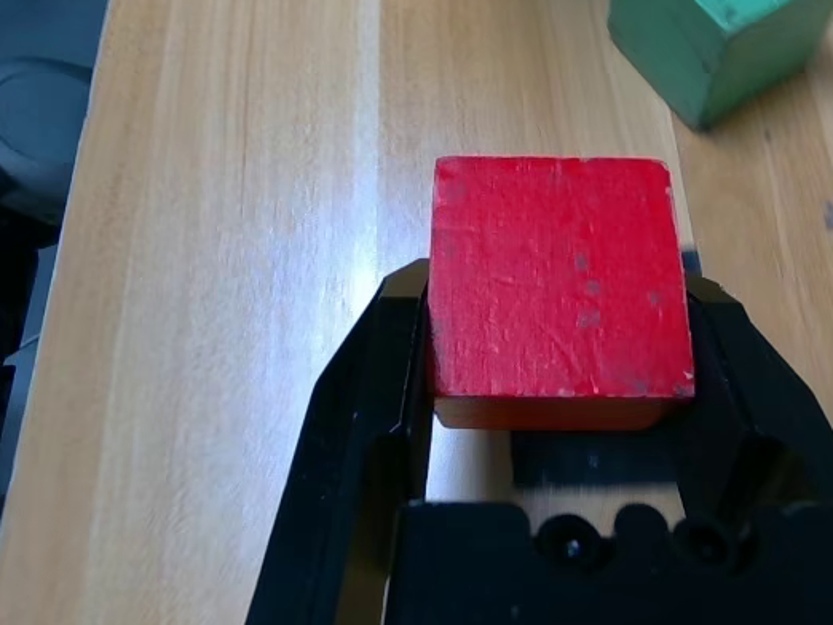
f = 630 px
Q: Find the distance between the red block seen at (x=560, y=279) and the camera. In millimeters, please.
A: approximately 110 mm
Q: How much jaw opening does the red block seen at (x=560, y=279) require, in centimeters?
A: approximately 4.4 cm
